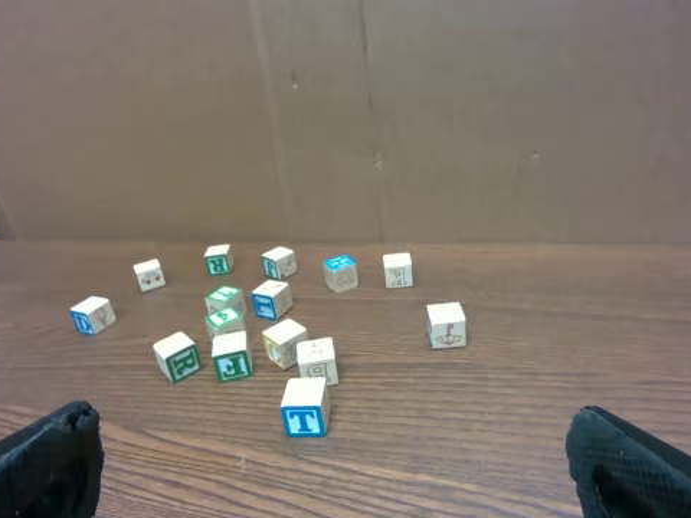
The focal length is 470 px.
how wide would u say the pale cube at (444, 314) is around 32 mm
What is the depth value of the pale cube at (444, 314)? around 411 mm
